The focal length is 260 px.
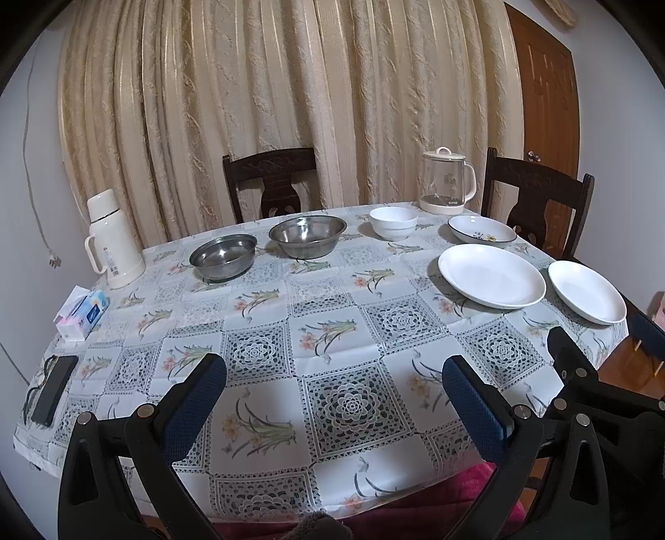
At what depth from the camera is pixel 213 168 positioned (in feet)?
2.840

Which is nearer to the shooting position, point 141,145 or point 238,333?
point 238,333

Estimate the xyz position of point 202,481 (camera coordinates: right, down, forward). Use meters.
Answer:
(-0.122, 0.187, 0.161)

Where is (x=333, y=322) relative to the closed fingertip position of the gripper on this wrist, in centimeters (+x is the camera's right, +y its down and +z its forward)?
(0.0, 2.2, 22.1)

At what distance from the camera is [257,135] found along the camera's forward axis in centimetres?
84.9

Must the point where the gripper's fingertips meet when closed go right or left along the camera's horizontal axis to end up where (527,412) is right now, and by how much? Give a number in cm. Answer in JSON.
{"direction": "right", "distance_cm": 6.4}

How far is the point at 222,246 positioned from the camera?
52.5 cm

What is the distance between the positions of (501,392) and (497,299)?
0.181 m

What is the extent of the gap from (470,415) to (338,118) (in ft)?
3.059

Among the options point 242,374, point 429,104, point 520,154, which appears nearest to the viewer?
point 242,374

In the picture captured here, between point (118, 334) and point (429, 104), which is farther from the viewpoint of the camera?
point (429, 104)

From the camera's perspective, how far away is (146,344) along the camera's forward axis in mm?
321

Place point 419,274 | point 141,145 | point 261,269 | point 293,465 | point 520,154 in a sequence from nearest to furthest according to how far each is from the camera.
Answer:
point 293,465
point 419,274
point 261,269
point 141,145
point 520,154

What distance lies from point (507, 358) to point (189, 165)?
41.49 inches

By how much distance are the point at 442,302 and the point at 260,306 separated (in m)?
0.282

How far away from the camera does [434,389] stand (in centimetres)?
24.0

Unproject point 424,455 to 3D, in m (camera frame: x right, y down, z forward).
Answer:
(0.082, 0.155, 0.180)

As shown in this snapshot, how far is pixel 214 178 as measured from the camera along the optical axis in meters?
0.887

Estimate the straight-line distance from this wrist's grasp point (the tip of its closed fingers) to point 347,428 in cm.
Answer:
13.6

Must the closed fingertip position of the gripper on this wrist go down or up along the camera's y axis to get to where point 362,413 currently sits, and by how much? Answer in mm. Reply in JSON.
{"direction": "down", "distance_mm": 95}

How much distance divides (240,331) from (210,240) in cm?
43.0

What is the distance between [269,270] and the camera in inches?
19.32

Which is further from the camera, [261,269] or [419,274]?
[261,269]

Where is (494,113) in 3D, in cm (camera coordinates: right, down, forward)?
(81.2, -85.0, 89.0)

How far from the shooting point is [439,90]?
831 mm

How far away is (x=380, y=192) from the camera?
3.346 feet

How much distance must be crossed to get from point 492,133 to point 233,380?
1446mm
